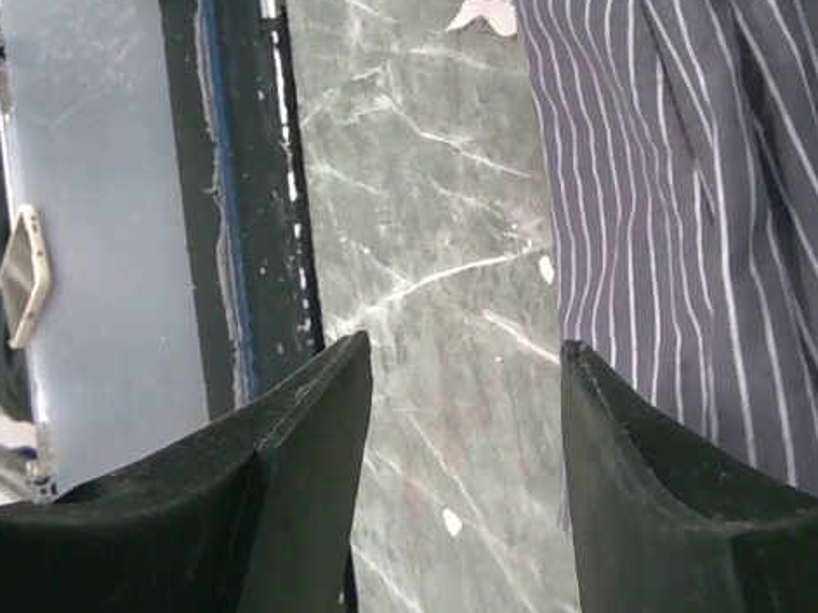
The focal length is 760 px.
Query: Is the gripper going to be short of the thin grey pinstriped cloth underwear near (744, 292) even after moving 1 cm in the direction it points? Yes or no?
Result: yes
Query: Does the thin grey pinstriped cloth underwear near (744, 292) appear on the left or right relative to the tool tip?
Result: I'm going with right.
